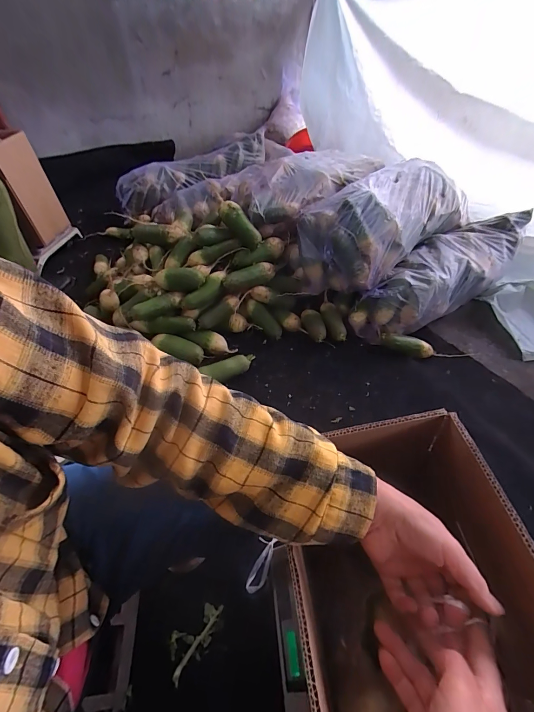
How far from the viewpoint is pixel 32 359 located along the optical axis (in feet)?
0.678

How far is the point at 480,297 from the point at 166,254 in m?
1.127

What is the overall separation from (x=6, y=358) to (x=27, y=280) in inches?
2.45

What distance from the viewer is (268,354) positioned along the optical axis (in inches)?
42.78

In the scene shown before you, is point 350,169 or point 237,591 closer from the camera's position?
point 237,591

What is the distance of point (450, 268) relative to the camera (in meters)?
1.073

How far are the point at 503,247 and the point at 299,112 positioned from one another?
1.658 m

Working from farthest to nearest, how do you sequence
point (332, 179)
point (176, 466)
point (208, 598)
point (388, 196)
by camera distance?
point (332, 179) → point (388, 196) → point (208, 598) → point (176, 466)

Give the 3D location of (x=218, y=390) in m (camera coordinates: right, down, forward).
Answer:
(-0.044, 0.031, 0.303)

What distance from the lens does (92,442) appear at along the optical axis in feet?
0.903

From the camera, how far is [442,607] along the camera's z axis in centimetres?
29.0

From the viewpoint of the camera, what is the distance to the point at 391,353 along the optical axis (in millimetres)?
1033

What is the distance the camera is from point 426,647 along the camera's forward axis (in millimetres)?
297

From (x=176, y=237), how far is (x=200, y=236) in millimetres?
98

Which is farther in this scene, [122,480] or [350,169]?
[350,169]

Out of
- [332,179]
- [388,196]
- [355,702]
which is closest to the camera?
[355,702]

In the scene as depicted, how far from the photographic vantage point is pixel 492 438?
0.849 metres

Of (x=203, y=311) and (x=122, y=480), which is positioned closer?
(x=122, y=480)

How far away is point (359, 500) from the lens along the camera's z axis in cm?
28.0

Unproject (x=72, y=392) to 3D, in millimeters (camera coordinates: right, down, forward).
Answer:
(-132, 25, 228)

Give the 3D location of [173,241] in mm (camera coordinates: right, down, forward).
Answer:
(-322, -395, 1162)

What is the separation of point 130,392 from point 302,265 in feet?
2.985

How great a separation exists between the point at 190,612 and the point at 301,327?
79.3cm
